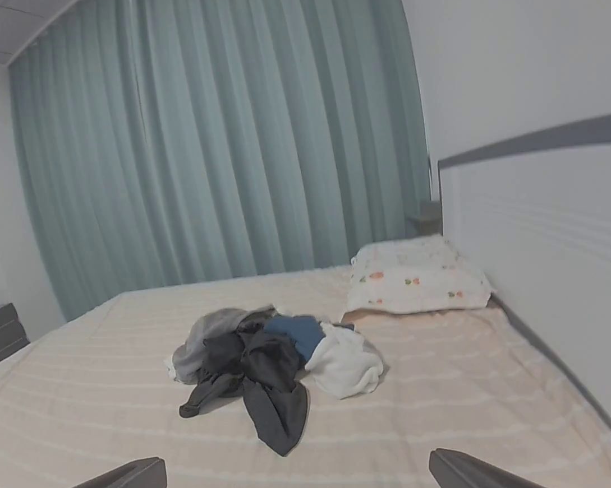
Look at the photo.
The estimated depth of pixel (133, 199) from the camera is 1.93 m.
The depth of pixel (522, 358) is 0.49 m.
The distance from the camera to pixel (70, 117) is 1.91 m.
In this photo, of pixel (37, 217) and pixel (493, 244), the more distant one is pixel (37, 217).
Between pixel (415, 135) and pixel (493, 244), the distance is 1.03 m.
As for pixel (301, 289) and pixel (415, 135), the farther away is pixel (415, 135).
